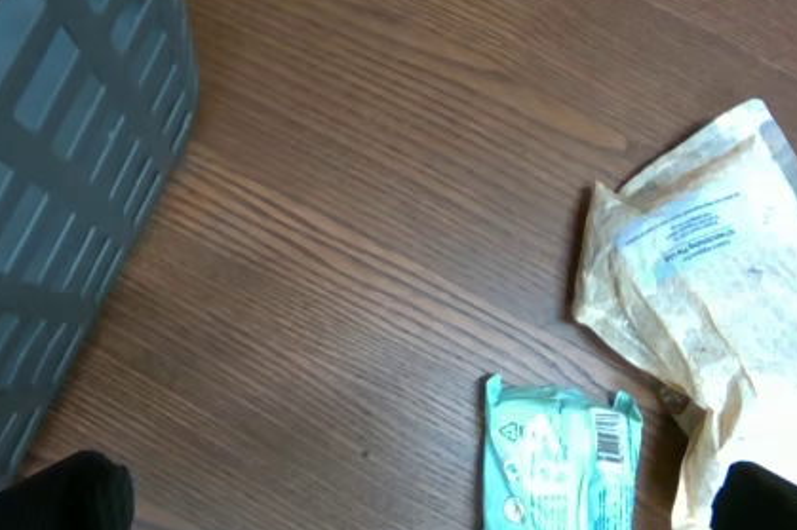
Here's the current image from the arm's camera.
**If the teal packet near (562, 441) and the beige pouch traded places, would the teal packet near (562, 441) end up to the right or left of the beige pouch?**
right

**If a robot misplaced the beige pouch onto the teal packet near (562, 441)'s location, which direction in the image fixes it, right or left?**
right

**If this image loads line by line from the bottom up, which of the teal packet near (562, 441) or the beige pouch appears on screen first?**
the teal packet

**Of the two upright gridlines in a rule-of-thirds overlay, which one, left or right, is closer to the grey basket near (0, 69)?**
left

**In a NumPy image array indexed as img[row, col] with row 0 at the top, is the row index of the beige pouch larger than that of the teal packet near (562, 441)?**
no

